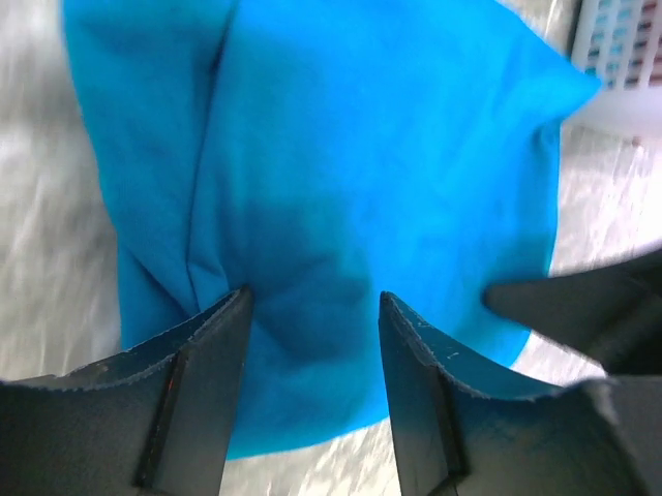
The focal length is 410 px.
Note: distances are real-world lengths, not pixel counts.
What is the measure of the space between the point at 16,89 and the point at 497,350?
238 millimetres

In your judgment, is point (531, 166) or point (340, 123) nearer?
point (340, 123)

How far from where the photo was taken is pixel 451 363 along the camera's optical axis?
0.082 m

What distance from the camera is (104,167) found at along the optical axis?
0.375 feet

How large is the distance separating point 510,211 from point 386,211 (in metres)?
0.093

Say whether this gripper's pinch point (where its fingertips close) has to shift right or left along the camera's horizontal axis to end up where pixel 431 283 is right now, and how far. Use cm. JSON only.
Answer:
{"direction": "right", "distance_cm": 5.7}

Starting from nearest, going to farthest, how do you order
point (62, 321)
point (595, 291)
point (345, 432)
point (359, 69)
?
1. point (62, 321)
2. point (359, 69)
3. point (345, 432)
4. point (595, 291)

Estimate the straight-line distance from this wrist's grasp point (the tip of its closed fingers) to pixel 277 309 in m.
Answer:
0.017

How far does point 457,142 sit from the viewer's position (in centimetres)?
20.0

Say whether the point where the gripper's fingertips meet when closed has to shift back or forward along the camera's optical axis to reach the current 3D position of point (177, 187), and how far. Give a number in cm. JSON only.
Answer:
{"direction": "back", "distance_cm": 2.1}

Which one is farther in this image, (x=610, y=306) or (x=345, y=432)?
(x=610, y=306)

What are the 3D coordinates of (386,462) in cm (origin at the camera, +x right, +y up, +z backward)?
(3.6, -13.4, -25.4)

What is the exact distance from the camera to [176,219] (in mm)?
130

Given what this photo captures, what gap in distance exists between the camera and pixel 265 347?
15.7 cm

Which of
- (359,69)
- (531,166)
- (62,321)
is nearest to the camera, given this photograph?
(62,321)

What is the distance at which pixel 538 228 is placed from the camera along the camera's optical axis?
0.234 metres

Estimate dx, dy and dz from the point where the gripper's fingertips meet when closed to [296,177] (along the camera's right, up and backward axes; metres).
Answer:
(-0.006, 0.045, 0.000)

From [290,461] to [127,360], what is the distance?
14.1cm

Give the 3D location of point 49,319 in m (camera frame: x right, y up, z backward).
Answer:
(-0.081, -0.020, -0.116)

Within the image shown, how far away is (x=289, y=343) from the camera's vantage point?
0.161 m

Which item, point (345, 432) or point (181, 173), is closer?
point (181, 173)

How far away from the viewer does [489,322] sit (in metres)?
0.227

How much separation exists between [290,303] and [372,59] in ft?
0.334

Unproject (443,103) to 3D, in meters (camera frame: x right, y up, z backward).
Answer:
(0.053, 0.069, -0.188)

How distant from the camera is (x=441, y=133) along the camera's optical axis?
7.55 inches

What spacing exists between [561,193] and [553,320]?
0.555ft

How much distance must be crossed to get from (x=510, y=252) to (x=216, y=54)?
0.184m
